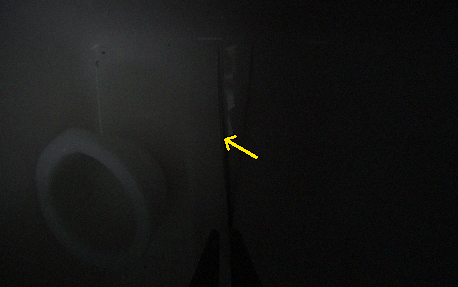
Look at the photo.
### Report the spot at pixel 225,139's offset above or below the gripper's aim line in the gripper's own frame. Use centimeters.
up: 4.6

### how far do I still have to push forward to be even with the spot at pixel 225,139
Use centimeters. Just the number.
2.7

